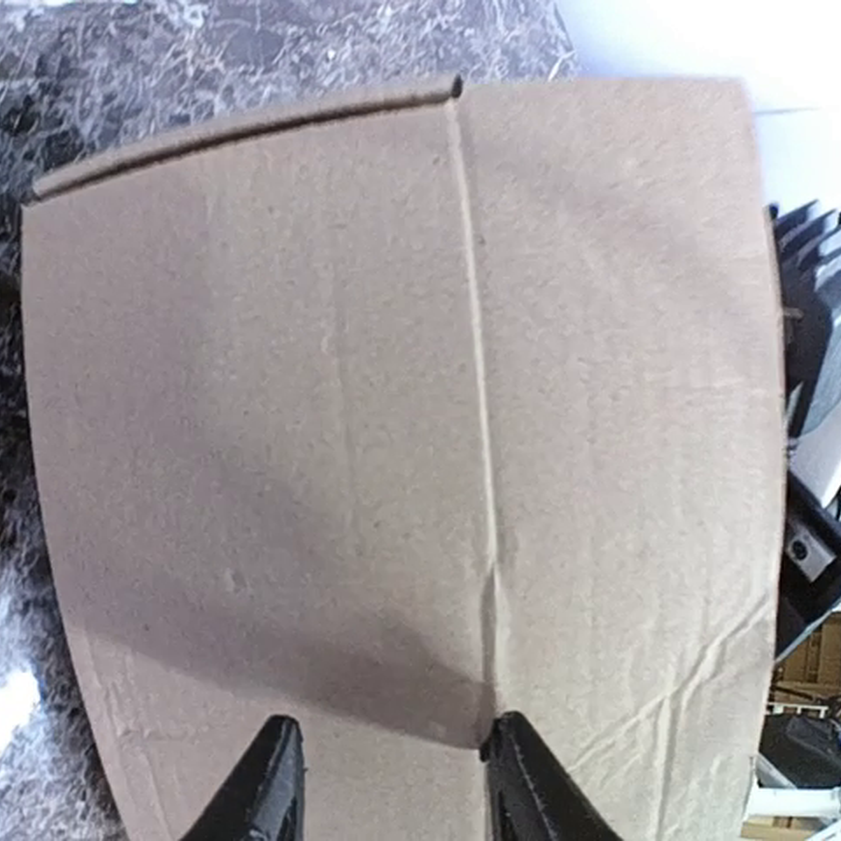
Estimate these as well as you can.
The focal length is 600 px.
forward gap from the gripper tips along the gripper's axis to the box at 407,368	0.8in.
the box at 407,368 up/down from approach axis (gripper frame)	2.3in up.
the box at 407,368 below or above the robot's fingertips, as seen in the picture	Above.
